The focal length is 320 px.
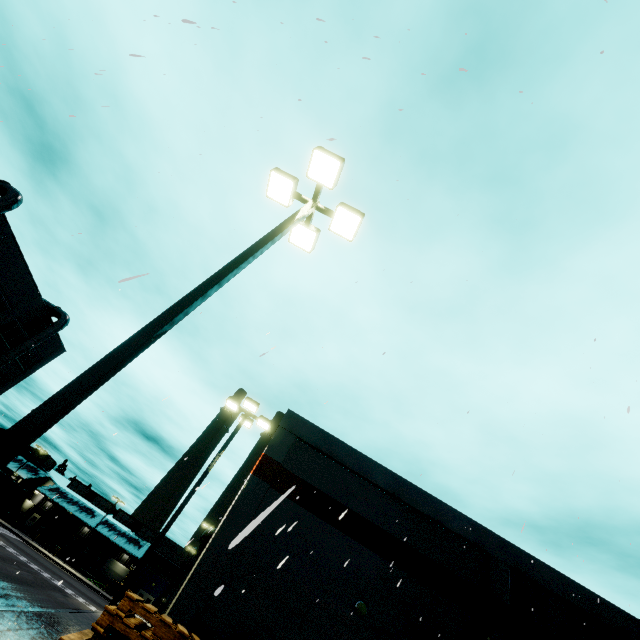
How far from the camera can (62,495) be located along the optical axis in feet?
206

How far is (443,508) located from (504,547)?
10.2 ft

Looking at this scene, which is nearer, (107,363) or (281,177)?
(107,363)

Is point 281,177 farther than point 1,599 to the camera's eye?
No

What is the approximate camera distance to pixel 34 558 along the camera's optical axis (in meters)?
36.2

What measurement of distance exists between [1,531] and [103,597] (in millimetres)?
15819

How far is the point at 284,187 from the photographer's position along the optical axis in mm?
7590

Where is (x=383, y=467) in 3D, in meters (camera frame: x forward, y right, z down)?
(15.43, 3.06, 7.11)

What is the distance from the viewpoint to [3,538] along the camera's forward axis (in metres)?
35.1

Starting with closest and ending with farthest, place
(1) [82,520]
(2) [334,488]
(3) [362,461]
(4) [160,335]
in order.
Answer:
(4) [160,335] < (2) [334,488] < (3) [362,461] < (1) [82,520]

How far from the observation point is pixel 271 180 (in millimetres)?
7621

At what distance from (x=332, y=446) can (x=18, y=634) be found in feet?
43.5

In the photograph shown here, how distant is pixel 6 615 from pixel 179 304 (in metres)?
17.8

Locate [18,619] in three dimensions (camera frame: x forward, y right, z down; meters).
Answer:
(13.09, -12.34, 12.25)

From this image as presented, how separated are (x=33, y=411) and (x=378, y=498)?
14.7m

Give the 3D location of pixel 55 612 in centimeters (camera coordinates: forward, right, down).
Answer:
(1800, -1488, 1645)

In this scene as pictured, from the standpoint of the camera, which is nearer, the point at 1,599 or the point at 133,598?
the point at 133,598

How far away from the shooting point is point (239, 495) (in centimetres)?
1289

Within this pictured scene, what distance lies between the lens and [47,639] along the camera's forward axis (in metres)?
13.1

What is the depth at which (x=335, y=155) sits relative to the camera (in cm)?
679

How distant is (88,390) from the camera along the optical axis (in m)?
3.41

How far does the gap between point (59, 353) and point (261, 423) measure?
109 ft

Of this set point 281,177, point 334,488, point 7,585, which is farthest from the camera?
point 7,585
